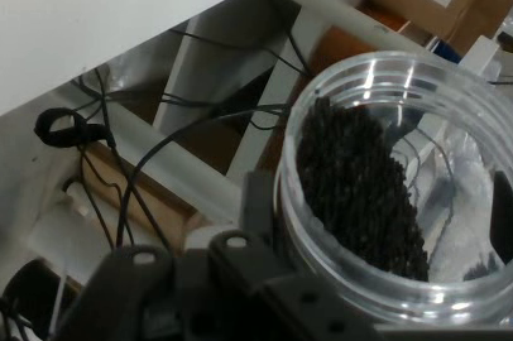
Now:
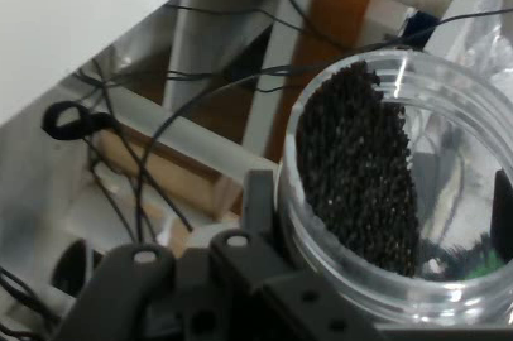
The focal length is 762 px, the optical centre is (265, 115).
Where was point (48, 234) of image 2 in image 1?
[10, 247]
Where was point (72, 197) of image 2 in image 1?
[40, 214]
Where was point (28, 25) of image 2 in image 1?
[57, 16]
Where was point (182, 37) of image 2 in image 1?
[182, 64]
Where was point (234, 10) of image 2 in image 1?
[235, 49]
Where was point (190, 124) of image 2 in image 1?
[180, 150]
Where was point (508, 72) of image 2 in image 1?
hidden
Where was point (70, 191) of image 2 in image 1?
[40, 205]
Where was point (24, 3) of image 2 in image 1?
out of view
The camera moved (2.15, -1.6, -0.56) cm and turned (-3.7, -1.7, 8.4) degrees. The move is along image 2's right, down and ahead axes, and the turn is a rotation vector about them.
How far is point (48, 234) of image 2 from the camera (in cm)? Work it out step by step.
In image 1: (10, 247)
Lens distortion: small
Corrected for the turn = (10, 247) rotated by (3.7, 1.7, -8.4) degrees = (55, 229)
Parallax in x = 55 - 48 = 7 px, too small to triangulate
Estimated depth ≈ 192.7 cm
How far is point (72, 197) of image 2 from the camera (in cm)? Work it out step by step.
In image 1: (40, 214)
Lens distortion: small
Corrected for the turn = (40, 214) rotated by (3.7, 1.7, -8.4) degrees = (79, 193)
Parallax in x = 79 - 72 = 7 px, too small to triangulate
Estimated depth ≈ 195.6 cm
